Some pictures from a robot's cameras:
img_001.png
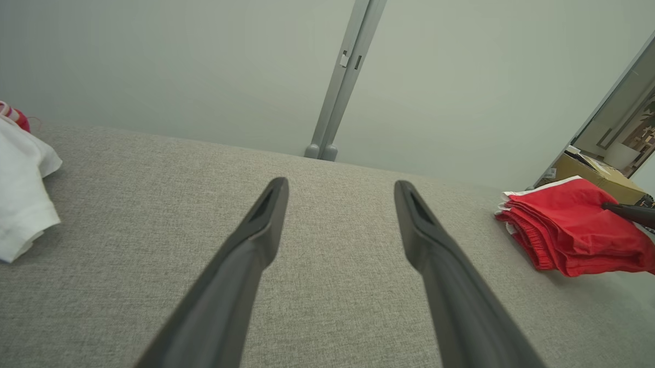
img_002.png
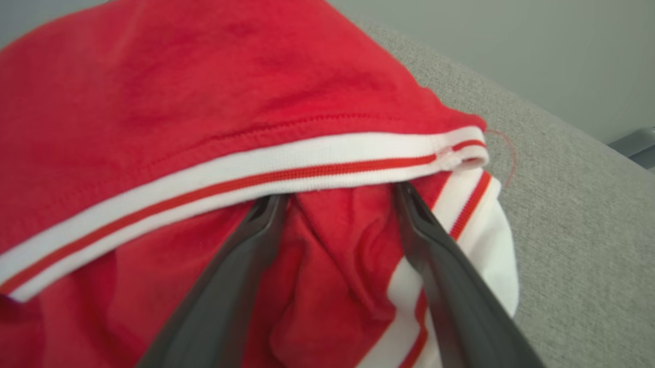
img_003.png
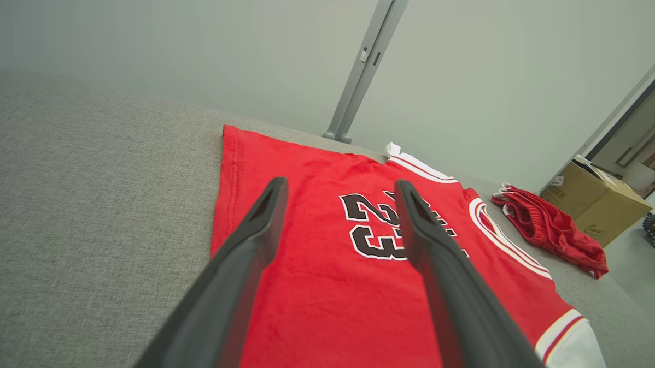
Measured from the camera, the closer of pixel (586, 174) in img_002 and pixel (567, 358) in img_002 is pixel (567, 358) in img_002.
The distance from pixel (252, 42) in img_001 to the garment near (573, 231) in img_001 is 63.7 cm.
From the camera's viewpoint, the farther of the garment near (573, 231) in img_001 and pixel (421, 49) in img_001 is pixel (421, 49) in img_001.
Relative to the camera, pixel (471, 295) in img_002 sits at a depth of 6.1 cm.
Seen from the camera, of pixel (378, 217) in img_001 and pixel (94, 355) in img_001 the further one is pixel (378, 217) in img_001.
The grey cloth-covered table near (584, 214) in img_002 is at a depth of 13.0 cm.
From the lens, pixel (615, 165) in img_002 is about 15.3 cm away.
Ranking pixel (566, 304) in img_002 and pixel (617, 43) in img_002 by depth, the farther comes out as pixel (617, 43) in img_002.
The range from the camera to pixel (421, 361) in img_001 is 19.7 cm.
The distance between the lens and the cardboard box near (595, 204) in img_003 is 94.3 cm.
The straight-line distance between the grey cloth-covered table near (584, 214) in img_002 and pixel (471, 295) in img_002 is 12.1 cm.
